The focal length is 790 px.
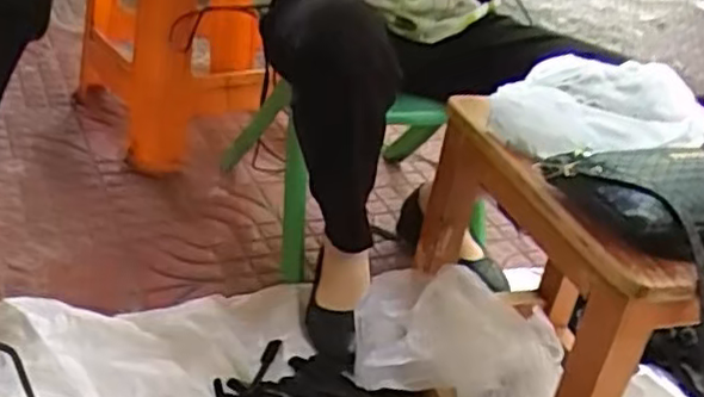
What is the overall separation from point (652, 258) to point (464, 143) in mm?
239

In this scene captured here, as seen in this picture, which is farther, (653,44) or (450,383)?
(653,44)

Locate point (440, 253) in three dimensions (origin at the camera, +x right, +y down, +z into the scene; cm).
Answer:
(9.5, 5.9, 84.0)

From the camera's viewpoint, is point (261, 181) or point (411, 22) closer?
point (411, 22)

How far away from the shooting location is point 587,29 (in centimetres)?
223.5

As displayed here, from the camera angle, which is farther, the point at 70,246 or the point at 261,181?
the point at 261,181

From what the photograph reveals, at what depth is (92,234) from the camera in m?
1.163

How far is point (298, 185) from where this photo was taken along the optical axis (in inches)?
44.86

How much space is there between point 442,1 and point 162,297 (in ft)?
1.755

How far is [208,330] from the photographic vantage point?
963 millimetres

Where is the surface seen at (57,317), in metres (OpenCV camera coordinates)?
(-0.331, 0.134, 0.896)

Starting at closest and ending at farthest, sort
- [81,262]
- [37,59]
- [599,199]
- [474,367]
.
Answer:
[599,199], [474,367], [81,262], [37,59]

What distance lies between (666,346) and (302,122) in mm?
549

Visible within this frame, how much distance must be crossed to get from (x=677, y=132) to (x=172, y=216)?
0.778 meters

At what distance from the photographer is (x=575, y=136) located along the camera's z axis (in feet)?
2.169

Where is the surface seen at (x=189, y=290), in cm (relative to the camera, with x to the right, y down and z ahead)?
(-22.0, 12.4, 107.0)

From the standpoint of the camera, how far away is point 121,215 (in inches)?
46.99

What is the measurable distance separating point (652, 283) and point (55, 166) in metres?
1.010

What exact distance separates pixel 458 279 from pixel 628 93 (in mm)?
245

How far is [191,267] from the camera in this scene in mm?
1110

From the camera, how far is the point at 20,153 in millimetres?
1306

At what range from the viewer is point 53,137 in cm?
135.4

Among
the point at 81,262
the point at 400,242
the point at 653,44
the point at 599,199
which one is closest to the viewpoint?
the point at 599,199
